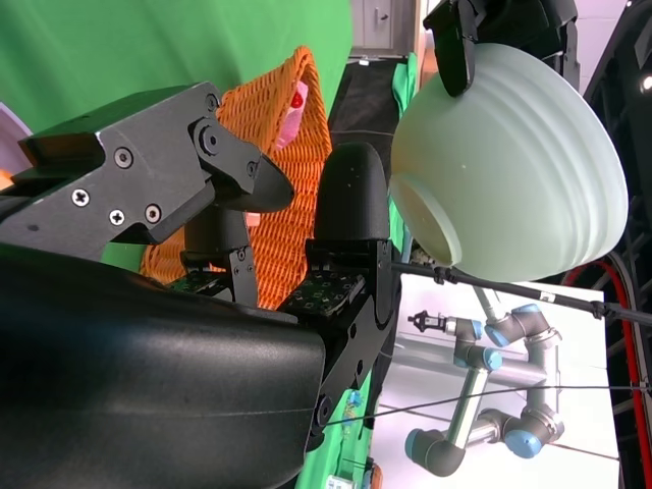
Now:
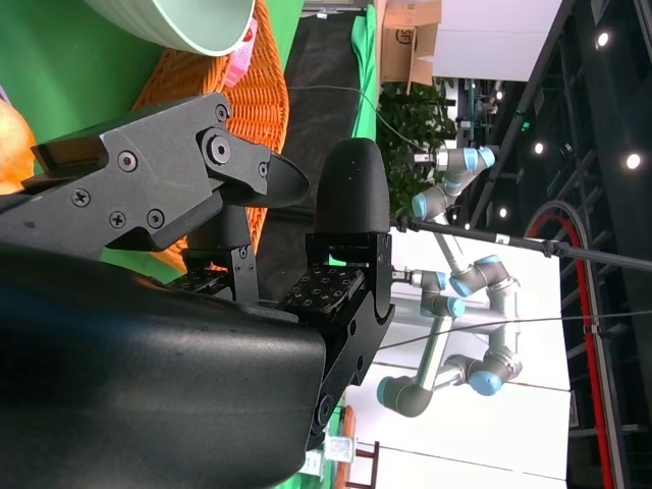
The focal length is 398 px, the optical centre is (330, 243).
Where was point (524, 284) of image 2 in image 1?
[565, 338]
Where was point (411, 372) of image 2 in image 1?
[441, 424]
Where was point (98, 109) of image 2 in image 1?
hidden
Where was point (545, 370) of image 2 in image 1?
[590, 434]
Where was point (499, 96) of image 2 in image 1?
hidden
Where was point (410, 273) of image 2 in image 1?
[443, 320]
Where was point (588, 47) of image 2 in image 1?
[632, 91]
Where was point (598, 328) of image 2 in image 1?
[647, 387]
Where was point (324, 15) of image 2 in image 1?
[366, 62]
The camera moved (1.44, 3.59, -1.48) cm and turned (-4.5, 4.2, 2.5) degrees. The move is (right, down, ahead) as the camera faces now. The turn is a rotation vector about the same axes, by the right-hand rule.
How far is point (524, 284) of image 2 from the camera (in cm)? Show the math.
Match in image 1: (565, 338)
Lens distortion: small
With the camera's turn undone = (565, 338) rotated by (4.5, -4.2, -2.5) degrees = (527, 293)
Shift in y = 293 - 284 = 9 px, too small to triangulate
Depth ≈ 206.9 cm
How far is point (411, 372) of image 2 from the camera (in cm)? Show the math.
Match in image 1: (441, 424)
Lens distortion: small
With the camera's turn undone = (441, 424) rotated by (4.5, -4.2, -2.5) degrees = (414, 381)
Shift in y = 381 - 372 = 9 px, too small to triangulate
Depth ≈ 182.5 cm
